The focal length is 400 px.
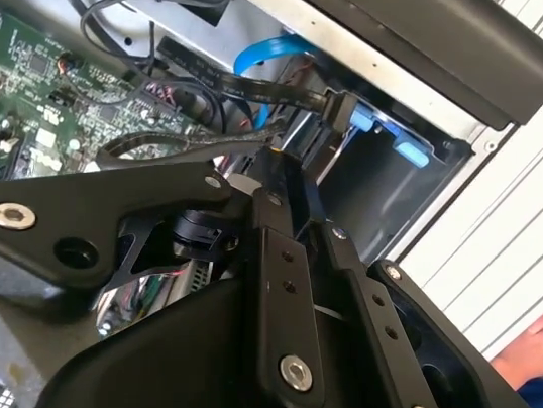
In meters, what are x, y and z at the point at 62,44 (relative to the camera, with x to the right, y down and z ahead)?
(-0.156, -0.118, 0.290)

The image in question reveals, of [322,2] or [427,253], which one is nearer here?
[322,2]

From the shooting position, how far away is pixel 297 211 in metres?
0.139

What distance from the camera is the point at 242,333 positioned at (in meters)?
0.077

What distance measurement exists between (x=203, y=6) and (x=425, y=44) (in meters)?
0.116

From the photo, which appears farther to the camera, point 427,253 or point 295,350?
point 427,253

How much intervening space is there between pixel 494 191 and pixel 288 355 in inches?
13.90

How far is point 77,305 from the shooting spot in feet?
0.221

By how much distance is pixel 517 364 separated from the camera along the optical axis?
0.599 metres

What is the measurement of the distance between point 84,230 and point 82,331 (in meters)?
0.018

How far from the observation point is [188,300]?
3.14 inches

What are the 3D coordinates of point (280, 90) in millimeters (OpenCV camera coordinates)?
(3, -39, 138)

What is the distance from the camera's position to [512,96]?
0.156 m

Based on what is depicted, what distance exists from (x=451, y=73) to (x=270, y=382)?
13.8 cm

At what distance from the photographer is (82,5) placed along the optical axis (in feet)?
0.928

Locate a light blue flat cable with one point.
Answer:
[269, 56]

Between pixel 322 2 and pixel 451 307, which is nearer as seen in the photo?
pixel 322 2

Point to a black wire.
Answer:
[250,85]

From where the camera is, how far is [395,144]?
0.178 meters
